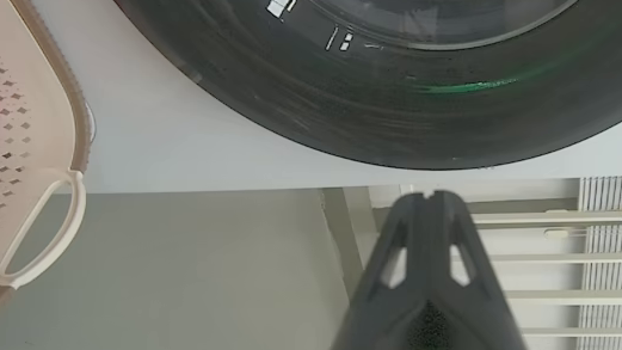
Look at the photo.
Q1. In this picture, how far from the camera is the spot at (94, 312) (mm)? Just the number.
A1. 790

Q2. How far is the spot at (42, 338) from where the picture was taken (mm)? Just the number.
A2. 704

Q3. Quick one: depth of the spot at (453, 77) (mm)? Just the number.
A3. 426

Q4. How far from the camera would you say the spot at (235, 176) is (mm)? Just the number.
A4. 573

Q5. Is the spot at (424, 19) more in the foreground than the spot at (578, 0)? Reply YES or NO.
A5. NO

Q6. How far away does the spot at (265, 60) sit from the point where this was shot (mm)? Just the number.
A6. 436

